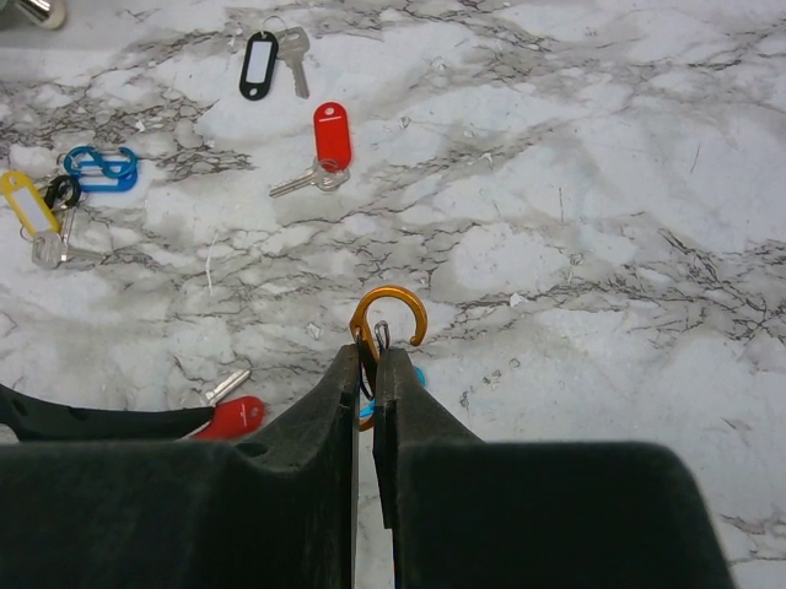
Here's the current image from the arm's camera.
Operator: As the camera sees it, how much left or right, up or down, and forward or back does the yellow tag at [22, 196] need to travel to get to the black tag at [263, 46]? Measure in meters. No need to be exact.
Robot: 0.16 meters to the right; 0.10 meters up; 0.01 meters forward
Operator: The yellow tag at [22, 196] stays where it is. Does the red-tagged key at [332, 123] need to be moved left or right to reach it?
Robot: left
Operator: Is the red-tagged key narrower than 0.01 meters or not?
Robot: no
